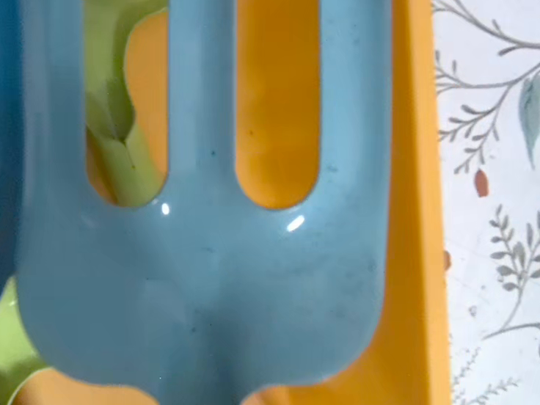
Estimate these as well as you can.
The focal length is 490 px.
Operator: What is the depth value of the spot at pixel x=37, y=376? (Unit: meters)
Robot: Estimated at 0.133 meters.
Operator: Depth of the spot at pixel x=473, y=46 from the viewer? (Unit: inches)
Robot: 7.7 inches, roughly.
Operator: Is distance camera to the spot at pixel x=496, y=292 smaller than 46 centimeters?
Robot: Yep
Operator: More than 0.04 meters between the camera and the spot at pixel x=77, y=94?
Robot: Yep
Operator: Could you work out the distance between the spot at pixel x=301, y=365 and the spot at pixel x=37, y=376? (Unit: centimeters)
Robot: Looks like 8.4 centimeters.
